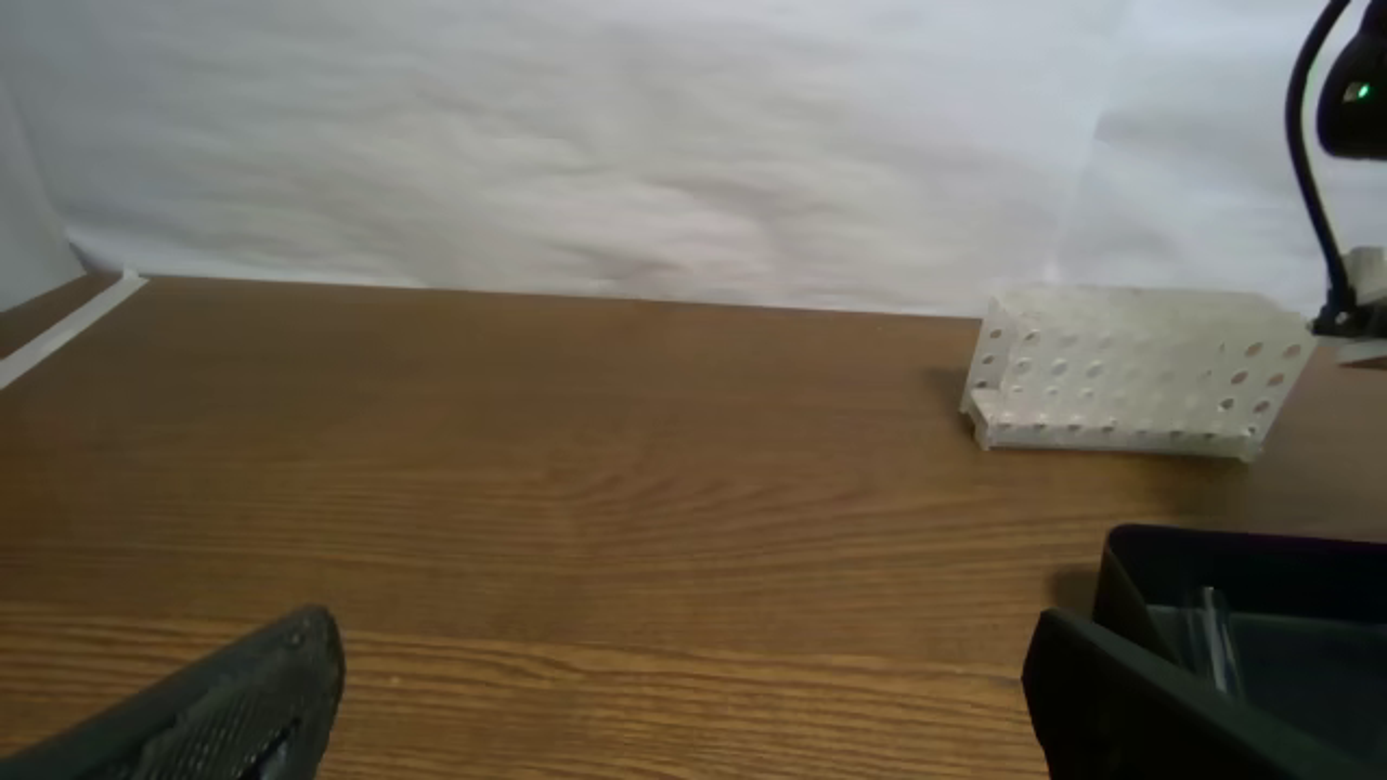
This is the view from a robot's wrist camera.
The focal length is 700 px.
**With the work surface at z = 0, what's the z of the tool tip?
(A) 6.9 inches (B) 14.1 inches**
A

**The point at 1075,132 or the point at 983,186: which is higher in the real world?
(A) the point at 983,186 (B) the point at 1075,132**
B

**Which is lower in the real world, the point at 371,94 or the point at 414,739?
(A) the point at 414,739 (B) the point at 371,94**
A

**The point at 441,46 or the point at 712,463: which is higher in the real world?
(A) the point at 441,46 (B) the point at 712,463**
A

